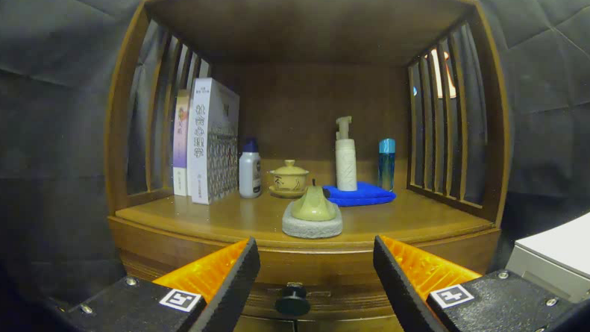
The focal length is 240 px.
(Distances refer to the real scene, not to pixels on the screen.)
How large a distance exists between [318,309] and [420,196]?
346 millimetres

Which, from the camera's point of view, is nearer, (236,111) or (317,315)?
(317,315)

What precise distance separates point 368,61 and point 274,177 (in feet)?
1.274

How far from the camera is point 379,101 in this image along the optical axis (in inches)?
22.34

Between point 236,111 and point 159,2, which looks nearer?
point 159,2

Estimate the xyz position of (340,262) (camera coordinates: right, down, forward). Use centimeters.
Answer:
(4.7, 12.1, 24.5)

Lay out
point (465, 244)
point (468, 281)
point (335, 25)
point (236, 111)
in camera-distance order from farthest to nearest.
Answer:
point (236, 111) > point (335, 25) > point (465, 244) > point (468, 281)

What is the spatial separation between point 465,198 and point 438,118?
0.185m

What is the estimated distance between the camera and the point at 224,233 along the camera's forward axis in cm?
27.6

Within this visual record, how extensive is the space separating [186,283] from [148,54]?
103.6 cm

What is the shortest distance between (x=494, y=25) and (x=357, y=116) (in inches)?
42.61

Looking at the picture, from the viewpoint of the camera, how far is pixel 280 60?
55.2 cm

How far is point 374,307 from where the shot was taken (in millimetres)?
242

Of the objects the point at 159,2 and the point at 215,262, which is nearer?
the point at 215,262

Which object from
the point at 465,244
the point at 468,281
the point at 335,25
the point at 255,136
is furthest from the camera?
the point at 255,136

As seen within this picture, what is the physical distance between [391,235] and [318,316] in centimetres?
14.7

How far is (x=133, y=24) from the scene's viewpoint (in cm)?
24.5

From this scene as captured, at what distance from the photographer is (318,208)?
27.7 centimetres

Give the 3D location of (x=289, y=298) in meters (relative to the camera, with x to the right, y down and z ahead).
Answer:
(-0.008, 0.161, 0.222)

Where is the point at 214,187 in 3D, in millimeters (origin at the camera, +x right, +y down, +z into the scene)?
(-144, 47, 421)

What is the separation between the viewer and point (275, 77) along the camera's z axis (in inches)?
22.71

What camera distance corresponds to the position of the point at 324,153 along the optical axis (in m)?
0.584

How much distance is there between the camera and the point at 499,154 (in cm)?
23.1
